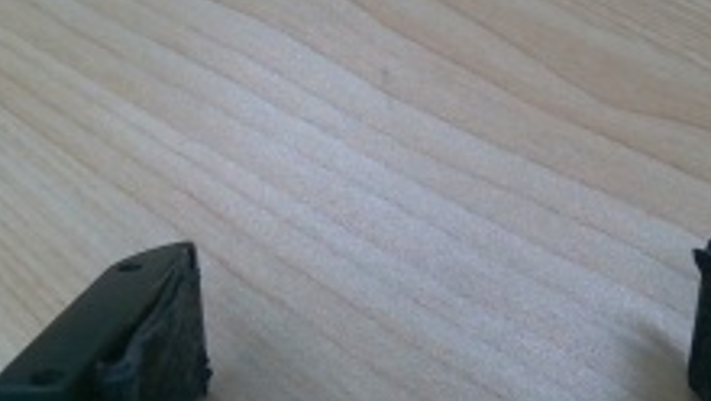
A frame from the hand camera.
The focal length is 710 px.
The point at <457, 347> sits 0.11 m from the camera.
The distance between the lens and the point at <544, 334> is 0.11 m.
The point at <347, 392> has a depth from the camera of 0.10 m.
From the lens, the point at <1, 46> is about 0.14 m away.
